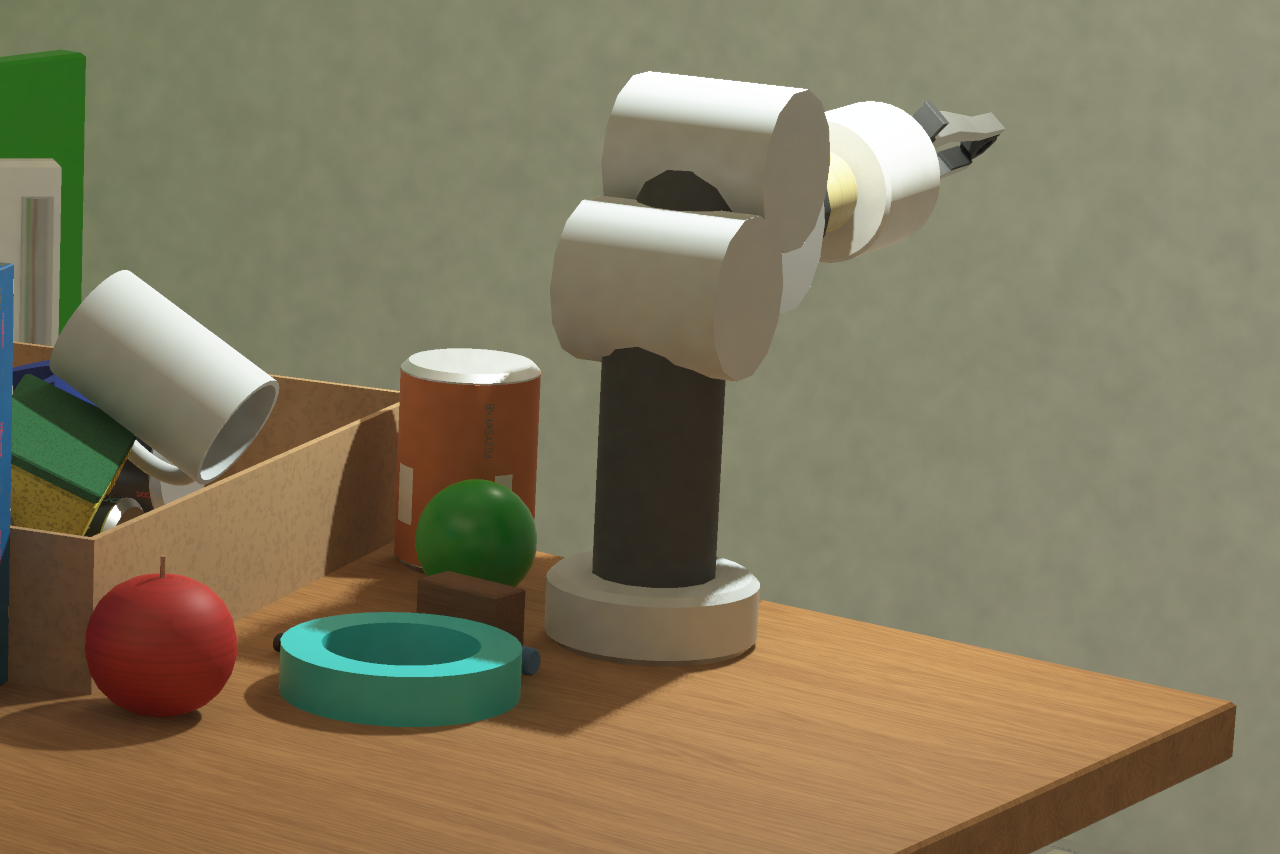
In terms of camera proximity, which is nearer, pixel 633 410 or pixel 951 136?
pixel 633 410

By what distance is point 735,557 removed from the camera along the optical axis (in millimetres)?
4902

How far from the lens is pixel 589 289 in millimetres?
2103

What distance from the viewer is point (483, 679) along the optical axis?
2.011m

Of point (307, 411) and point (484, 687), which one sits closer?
point (484, 687)

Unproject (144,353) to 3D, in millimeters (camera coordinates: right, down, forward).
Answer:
(-250, -37, 2174)

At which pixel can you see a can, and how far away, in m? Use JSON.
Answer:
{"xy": [463, 430], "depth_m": 2.248}

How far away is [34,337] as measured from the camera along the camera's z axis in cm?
371.4

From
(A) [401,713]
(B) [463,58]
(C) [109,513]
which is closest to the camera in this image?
(A) [401,713]

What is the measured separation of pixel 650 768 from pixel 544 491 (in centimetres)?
306.0

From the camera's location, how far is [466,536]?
86.26 inches

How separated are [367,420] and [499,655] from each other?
0.286 m

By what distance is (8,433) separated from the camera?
2010 mm

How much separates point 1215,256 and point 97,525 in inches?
101.21

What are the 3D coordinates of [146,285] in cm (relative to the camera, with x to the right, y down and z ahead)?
(-25.2, -7.2, 220.6)

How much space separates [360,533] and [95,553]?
30.4cm

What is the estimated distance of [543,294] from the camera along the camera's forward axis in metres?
4.965

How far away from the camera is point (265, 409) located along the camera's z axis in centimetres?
222.0
